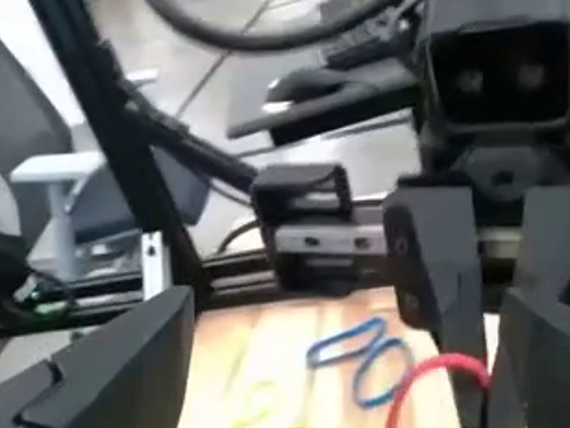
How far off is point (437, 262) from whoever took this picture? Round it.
About 18 centimeters

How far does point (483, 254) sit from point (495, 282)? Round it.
About 1 centimeter

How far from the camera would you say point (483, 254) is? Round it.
About 20 centimeters

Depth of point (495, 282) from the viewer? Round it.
About 21 centimeters

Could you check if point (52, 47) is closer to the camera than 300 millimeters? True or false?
False

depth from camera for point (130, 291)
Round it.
About 72 centimeters

